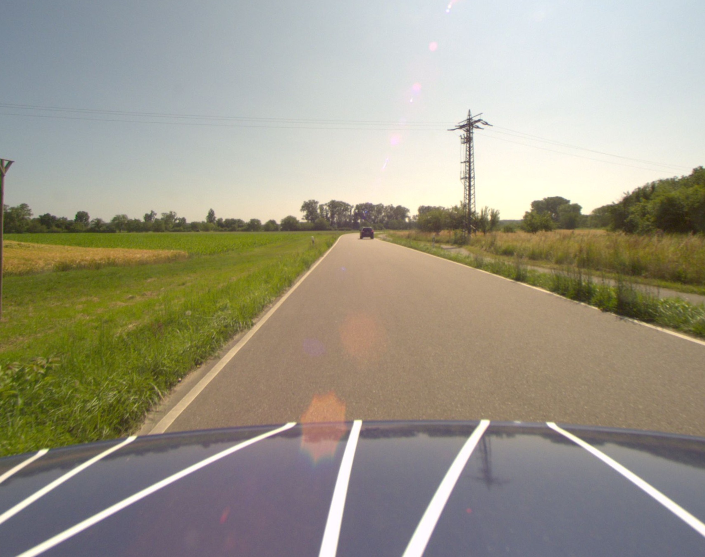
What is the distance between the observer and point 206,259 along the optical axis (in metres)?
26.2

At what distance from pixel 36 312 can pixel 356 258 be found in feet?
42.7

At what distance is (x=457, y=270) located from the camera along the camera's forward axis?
13844mm

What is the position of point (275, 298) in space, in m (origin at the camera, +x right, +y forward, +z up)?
(-1.77, 8.92, -0.44)

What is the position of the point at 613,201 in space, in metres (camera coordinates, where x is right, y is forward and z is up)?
(38.86, 54.10, 11.45)

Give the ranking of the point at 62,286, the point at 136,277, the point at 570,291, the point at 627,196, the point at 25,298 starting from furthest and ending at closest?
1. the point at 627,196
2. the point at 136,277
3. the point at 62,286
4. the point at 25,298
5. the point at 570,291

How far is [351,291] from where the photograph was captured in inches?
390

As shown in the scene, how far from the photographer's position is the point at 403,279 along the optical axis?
11.7 m

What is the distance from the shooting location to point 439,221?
203 feet

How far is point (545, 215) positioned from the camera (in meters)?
59.2

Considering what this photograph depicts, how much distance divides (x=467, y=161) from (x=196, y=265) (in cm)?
2848

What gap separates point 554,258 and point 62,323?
59.3 ft

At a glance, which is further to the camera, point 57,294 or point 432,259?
point 432,259

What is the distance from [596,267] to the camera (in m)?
13.9

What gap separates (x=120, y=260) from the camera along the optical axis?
68.9 ft

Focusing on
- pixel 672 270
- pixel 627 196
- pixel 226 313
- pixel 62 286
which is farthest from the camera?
pixel 627 196

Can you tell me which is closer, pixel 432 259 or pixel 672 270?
pixel 672 270

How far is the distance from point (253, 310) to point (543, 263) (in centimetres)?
1395

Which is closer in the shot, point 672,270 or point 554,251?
point 672,270

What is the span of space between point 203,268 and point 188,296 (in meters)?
9.31

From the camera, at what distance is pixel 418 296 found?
8.98 m

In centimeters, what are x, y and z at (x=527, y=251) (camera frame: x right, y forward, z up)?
(936, 1985, 150)

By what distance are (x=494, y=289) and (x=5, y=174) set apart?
12.6 metres
